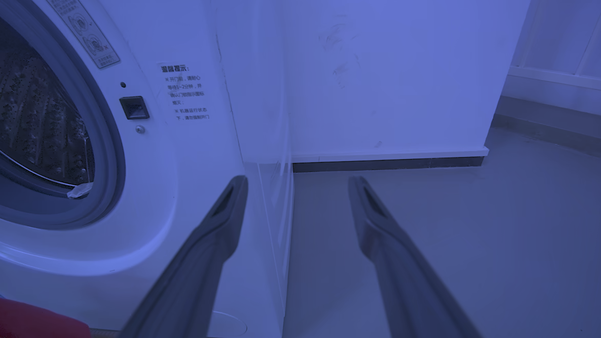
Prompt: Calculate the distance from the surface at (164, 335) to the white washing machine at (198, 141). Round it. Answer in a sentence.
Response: Going straight from the surface at (164, 335) to the white washing machine at (198, 141) covers 8 inches.

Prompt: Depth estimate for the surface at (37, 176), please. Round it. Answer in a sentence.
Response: In camera coordinates, the surface at (37, 176) has a depth of 16 inches.

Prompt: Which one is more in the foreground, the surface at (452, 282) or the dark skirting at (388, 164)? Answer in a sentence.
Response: Of the surface at (452, 282) and the dark skirting at (388, 164), the one in front from the camera's view is the surface at (452, 282).

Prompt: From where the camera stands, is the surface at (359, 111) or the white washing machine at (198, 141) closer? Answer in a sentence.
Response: Of the surface at (359, 111) and the white washing machine at (198, 141), the lower depth value goes to the white washing machine at (198, 141).

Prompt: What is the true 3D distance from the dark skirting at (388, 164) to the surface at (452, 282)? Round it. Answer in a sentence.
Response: The direct distance between the dark skirting at (388, 164) and the surface at (452, 282) works out to 19 inches.

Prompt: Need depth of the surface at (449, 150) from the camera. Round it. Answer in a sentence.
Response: From the viewpoint of this photo, the surface at (449, 150) is 36 inches away.

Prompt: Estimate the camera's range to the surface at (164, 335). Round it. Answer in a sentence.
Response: From the lens, the surface at (164, 335) is about 2 inches away.

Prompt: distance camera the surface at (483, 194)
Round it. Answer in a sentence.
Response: The distance from the camera to the surface at (483, 194) is 32 inches.

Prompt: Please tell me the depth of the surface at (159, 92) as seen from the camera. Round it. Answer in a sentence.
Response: The surface at (159, 92) appears at a camera distance of 8 inches.

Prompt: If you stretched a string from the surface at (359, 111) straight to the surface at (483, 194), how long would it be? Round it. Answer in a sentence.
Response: Between the surface at (359, 111) and the surface at (483, 194), the distance is 19 inches.

